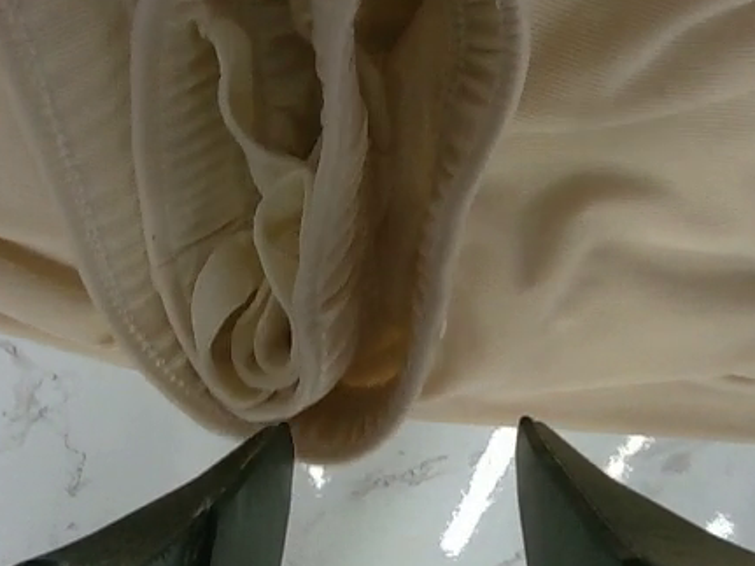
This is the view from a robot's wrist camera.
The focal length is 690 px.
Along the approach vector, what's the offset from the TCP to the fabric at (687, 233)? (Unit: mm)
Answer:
Approximately 69 mm.
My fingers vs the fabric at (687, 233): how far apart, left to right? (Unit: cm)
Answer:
Right: 8 cm.
